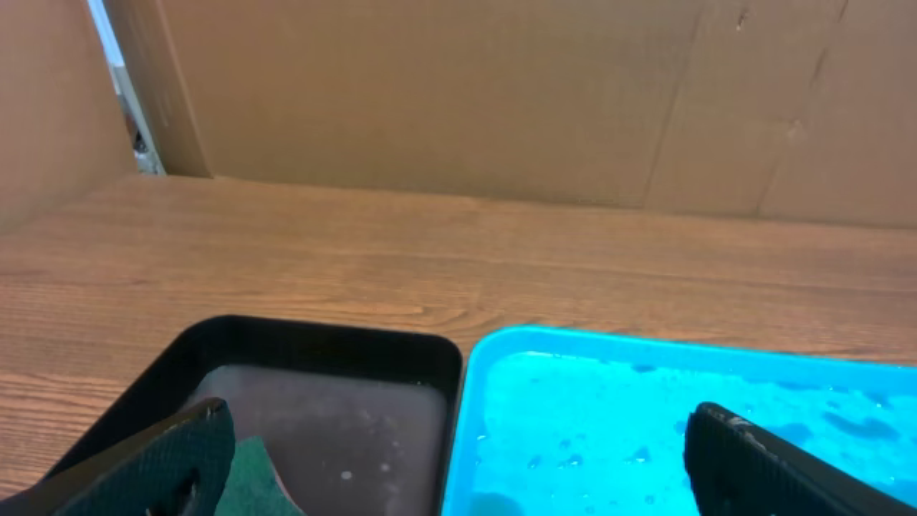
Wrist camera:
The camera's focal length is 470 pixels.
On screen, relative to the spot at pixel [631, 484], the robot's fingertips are higher.
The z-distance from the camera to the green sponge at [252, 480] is 226 mm.
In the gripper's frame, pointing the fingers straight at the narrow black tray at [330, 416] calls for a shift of 83 mm to the left and 150 mm down.
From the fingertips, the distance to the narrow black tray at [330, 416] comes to 229 mm.
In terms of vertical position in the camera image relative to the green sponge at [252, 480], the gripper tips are further up.
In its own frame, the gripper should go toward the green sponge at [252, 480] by 101 mm to the left and 125 mm down.
